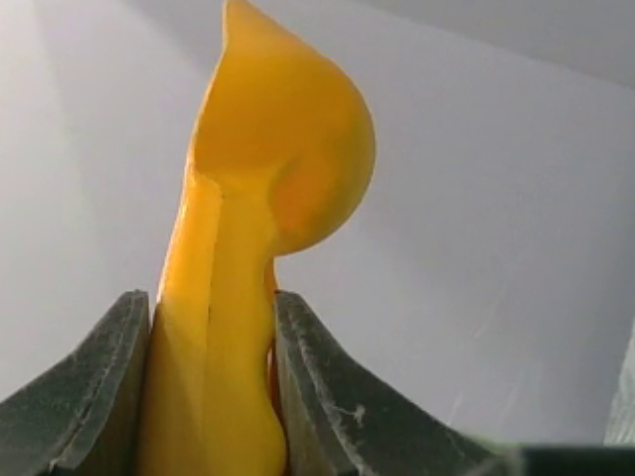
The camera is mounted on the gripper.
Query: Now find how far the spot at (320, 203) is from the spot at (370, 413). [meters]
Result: 0.106 m
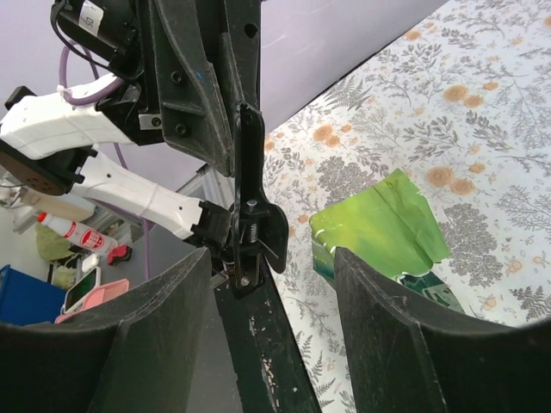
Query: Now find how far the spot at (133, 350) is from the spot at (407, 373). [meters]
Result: 0.055 m
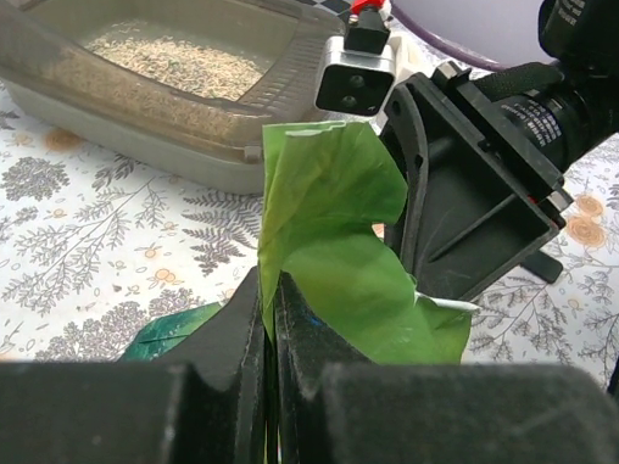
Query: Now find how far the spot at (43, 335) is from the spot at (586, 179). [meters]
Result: 0.557 m
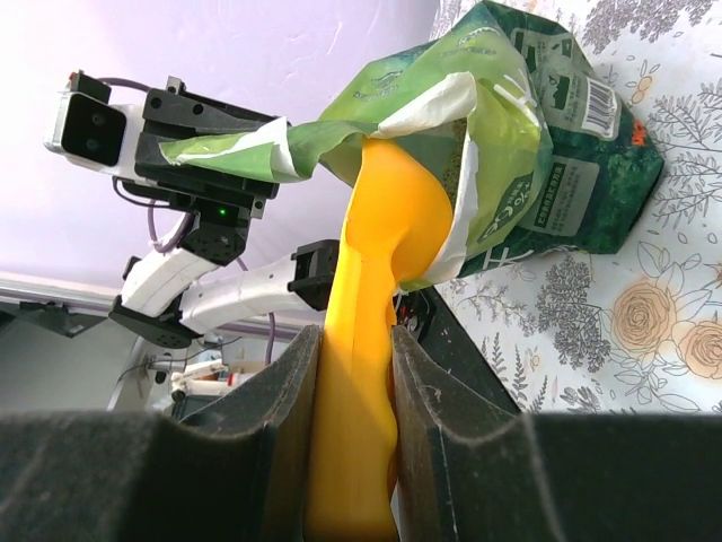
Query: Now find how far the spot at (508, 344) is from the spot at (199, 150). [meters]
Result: 0.269 m
